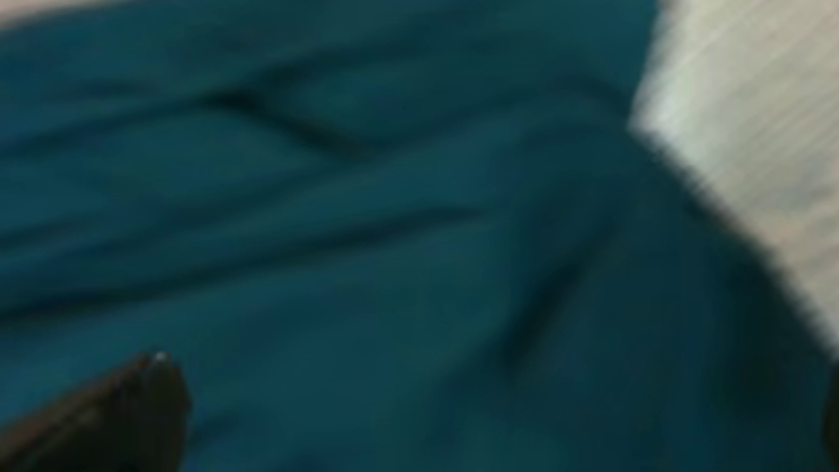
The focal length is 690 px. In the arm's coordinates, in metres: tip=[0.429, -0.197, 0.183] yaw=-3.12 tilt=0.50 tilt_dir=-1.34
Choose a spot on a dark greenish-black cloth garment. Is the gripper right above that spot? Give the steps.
Dark greenish-black cloth garment: at (287, 170)
Spot straight below the gripper: (559, 253)
Error right in the image ≈ -0.115 m
Error up in the image ≈ 0.033 m
Image right, in the arm's axes = (cos(yaw), sin(yaw)) = (cos(-3.12), sin(-3.12)) = (-1.000, -0.022)
Image up, in the arm's axes = (-sin(yaw), cos(yaw)) = (0.022, -1.000)
Move = error right * image right + error up * image up = -0.115 * (-1.000, -0.022) + 0.033 * (0.022, -1.000) = (0.116, -0.030) m
New position = tip + move = (0.429, -0.197) + (0.116, -0.030) = (0.545, -0.227) m
Length of the move = sqrt(0.116^2 + (-0.030)^2) = 0.120 m
Lined up (within 0.02 m)? 0.120 >= 0.02, so no
